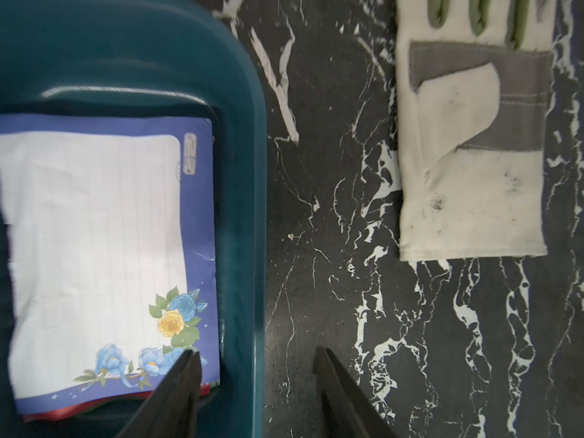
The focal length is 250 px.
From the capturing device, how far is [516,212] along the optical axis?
0.24 meters

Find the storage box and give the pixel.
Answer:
[251,190]

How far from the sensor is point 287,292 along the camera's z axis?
0.635ft

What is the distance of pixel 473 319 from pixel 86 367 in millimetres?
311

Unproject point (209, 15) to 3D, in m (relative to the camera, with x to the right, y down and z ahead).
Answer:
(-0.038, -0.086, 0.107)

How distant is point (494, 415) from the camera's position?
25.8 centimetres

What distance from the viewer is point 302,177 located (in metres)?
0.19

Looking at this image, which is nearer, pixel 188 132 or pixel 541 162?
pixel 188 132

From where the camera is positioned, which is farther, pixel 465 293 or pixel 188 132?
pixel 465 293

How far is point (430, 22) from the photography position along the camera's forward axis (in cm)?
20.5

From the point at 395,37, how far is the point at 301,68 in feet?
0.27

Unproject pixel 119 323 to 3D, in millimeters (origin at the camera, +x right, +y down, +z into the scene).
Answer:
(-113, 64, 145)

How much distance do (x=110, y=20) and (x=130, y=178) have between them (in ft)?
0.25

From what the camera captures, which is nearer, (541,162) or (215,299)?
(215,299)

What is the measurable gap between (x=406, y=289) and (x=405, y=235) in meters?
0.04

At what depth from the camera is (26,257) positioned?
12.5 cm

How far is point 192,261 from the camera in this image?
0.511 ft

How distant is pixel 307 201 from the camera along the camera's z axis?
0.19 m
